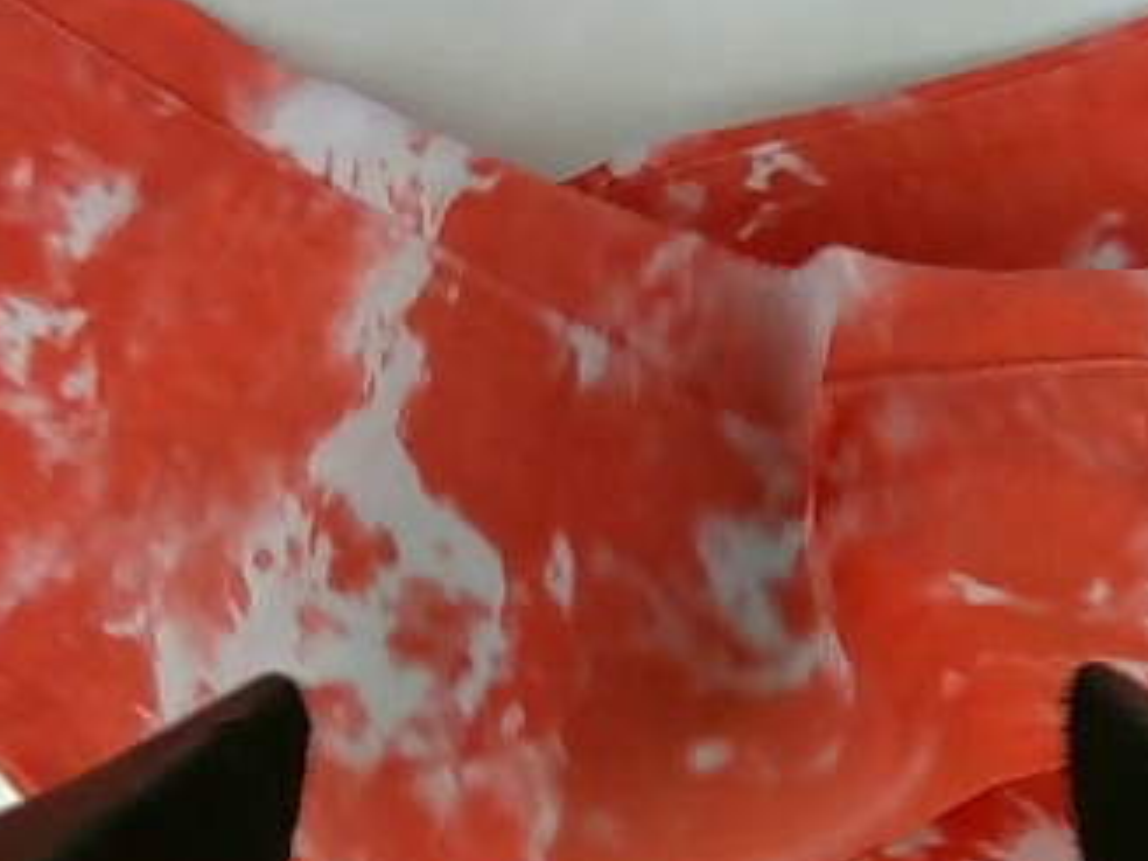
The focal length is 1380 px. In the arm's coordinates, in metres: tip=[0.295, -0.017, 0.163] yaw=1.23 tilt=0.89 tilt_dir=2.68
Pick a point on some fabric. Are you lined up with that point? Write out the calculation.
Fabric: at (687, 512)
Spot straight below the gripper: (595, 634)
Offset right in the picture ≈ 0.017 m
Offset up in the picture ≈ 0.022 m
Picture right, in the arm's axes = (cos(yaw), sin(yaw)) = (cos(1.23), sin(1.23)) = (0.334, 0.942)
Picture up, in the arm's axes = (-sin(yaw), cos(yaw)) = (-0.942, 0.334)
Move = offset right × picture right + offset up × picture up = 0.017 × (0.334, 0.942) + 0.022 × (-0.942, 0.334) = (-0.015, 0.023) m
New position = tip + move = (0.295, -0.017) + (-0.015, 0.023) = (0.280, 0.006) m
Distance to move = √((-0.015)² + 0.023²) = 0.027 m
Lined up (within 0.02 m)? 0.027 ≥ 0.02, so no
